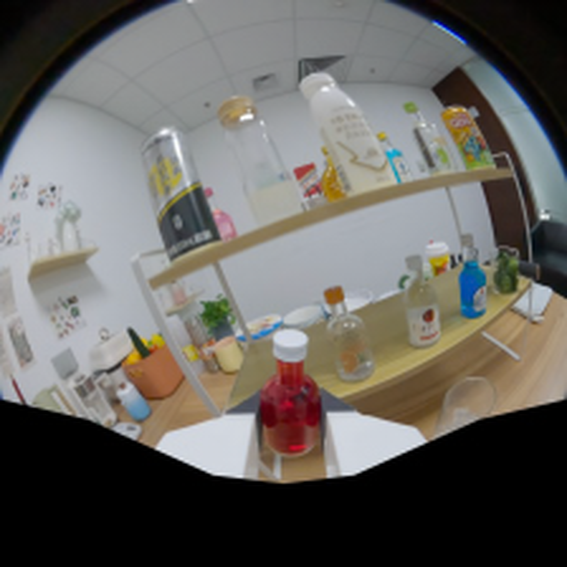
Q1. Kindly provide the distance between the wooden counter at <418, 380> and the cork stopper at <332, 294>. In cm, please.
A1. 29.9

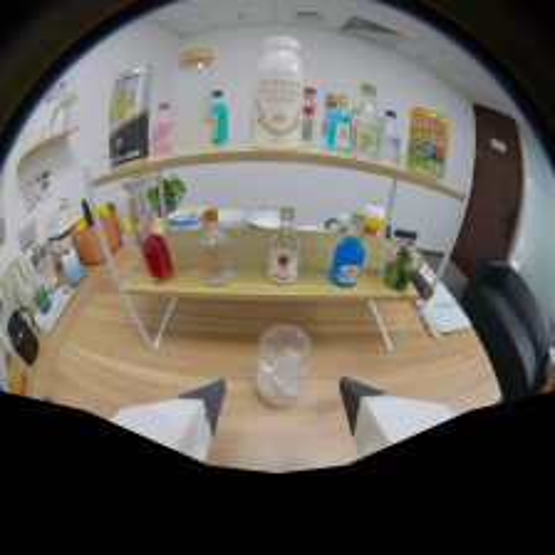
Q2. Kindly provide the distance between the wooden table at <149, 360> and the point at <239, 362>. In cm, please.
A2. 17.6

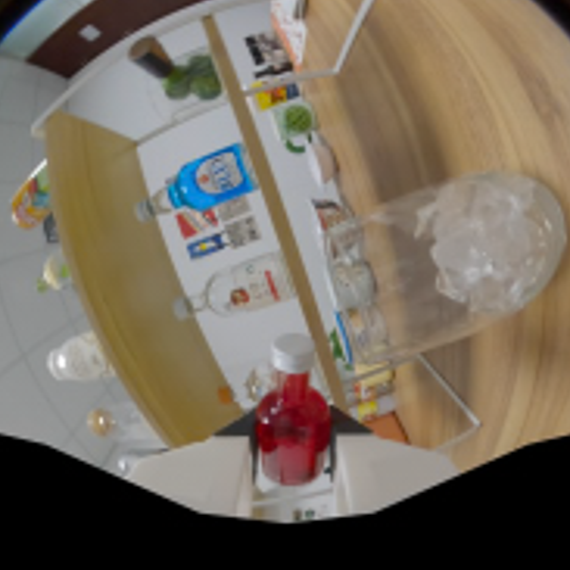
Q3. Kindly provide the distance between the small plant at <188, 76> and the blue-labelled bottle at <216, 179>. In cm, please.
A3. 8.7

